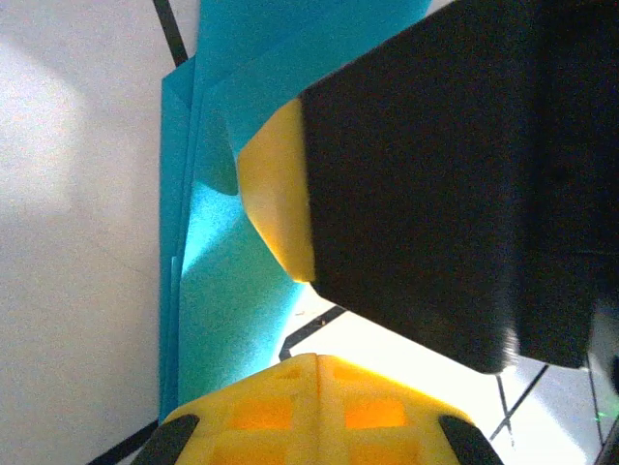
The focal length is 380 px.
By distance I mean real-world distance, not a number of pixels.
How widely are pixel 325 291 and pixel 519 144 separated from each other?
40mm

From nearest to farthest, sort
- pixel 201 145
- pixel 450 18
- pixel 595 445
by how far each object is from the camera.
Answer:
pixel 450 18 → pixel 201 145 → pixel 595 445

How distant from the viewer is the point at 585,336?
6.0 centimetres

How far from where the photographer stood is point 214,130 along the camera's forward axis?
9.8 cm

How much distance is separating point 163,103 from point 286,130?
0.140ft

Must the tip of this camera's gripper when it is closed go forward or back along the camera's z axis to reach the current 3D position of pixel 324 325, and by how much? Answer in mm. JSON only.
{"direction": "forward", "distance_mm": 27}

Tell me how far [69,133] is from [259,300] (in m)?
0.06

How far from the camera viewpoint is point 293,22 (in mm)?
112

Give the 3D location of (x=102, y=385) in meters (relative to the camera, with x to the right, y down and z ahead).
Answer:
(-0.046, 0.033, 0.084)

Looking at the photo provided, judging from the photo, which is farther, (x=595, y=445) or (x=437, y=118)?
(x=595, y=445)

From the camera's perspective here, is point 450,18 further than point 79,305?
No

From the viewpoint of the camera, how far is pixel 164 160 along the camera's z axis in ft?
0.30

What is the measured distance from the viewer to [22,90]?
0.08 meters

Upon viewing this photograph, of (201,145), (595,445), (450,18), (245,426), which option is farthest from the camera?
(595,445)

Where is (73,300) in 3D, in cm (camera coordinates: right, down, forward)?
(-5.0, 1.4, 8.1)

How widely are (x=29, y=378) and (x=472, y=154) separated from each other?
0.301 feet

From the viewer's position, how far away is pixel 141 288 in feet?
0.29

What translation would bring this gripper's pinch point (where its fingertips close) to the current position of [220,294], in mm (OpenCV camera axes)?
(-24, -19, 6)

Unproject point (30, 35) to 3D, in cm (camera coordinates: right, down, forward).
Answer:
(-5.6, -4.0, 7.7)

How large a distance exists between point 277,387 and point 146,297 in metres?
0.04

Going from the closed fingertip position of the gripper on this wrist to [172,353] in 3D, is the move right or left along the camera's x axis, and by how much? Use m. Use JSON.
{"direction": "left", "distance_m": 0.034}

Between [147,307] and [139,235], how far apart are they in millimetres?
17

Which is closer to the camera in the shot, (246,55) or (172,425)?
(172,425)

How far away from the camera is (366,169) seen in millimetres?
60

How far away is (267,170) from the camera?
75 millimetres

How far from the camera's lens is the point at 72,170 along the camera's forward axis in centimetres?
8.1

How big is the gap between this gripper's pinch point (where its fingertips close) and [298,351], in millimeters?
21
